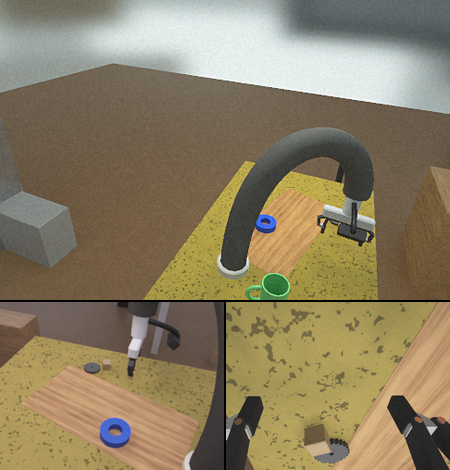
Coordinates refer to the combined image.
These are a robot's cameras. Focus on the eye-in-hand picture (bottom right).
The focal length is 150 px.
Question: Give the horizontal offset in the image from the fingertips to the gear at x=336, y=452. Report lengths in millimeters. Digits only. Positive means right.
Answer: 20

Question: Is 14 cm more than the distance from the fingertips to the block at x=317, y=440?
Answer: yes

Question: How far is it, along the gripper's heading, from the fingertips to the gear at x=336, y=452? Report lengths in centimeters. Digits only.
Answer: 2.7

